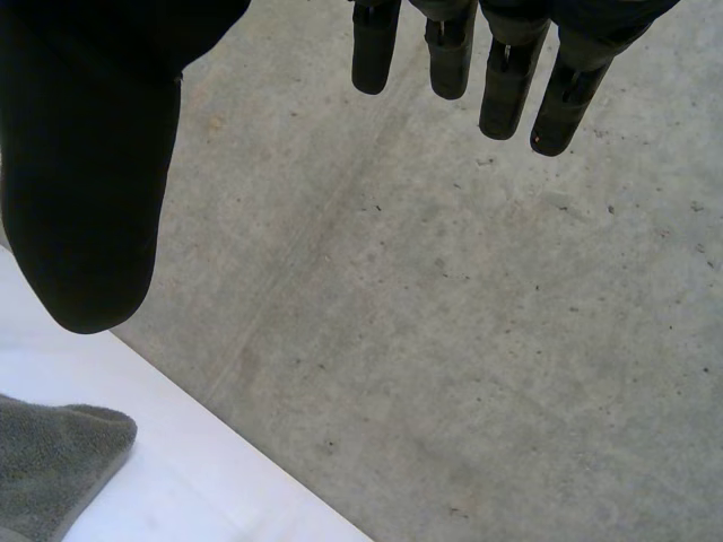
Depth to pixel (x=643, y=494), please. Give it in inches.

23.2

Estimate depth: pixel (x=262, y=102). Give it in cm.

75.9

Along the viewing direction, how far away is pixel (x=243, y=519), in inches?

22.1

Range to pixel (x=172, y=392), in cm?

71.9

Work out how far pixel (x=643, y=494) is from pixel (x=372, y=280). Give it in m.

0.470

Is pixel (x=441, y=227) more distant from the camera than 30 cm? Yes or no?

yes

